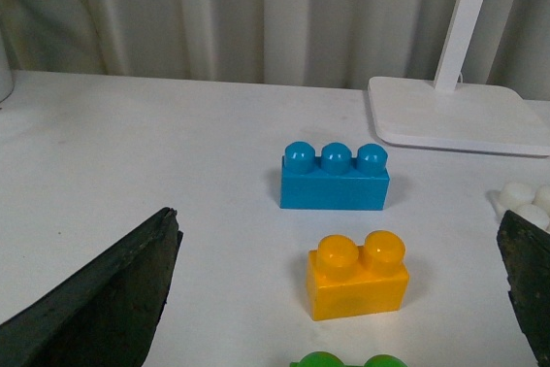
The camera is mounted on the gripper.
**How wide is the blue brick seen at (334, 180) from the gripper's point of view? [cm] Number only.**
6.2

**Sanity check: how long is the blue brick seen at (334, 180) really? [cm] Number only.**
9.5

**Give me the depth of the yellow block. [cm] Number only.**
24.8

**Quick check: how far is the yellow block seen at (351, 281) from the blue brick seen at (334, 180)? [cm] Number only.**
10.8

